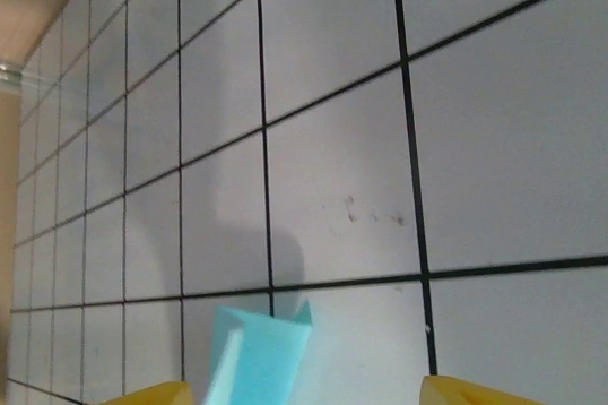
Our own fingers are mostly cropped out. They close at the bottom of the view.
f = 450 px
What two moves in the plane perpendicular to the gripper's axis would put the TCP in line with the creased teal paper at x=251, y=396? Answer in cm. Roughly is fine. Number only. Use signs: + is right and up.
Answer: [-3, -12]
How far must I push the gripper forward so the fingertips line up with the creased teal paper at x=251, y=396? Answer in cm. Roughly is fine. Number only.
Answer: 12
